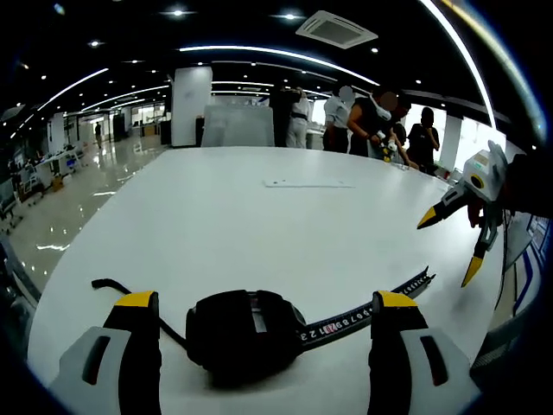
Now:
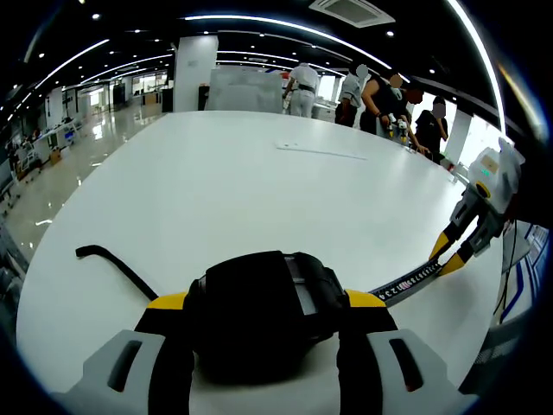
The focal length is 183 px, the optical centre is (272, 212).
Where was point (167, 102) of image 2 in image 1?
[165, 134]
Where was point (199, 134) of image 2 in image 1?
[195, 175]
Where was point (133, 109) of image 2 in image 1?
[133, 140]
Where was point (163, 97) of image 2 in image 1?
[162, 129]
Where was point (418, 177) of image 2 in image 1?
[413, 196]
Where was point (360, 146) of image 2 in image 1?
[351, 174]
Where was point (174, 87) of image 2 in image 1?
[171, 119]
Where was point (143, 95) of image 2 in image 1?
[142, 126]
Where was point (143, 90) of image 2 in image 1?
[142, 121]
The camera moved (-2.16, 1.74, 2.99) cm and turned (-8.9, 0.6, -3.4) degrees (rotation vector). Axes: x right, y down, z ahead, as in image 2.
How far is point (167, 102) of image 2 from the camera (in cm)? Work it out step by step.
In image 1: (165, 134)
Lens distortion: too large to triangulate
Depth by eye ~ 347.8 cm
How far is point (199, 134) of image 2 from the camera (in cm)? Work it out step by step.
In image 1: (195, 175)
Lens distortion: too large to triangulate
Depth by eye ~ 47.5 cm
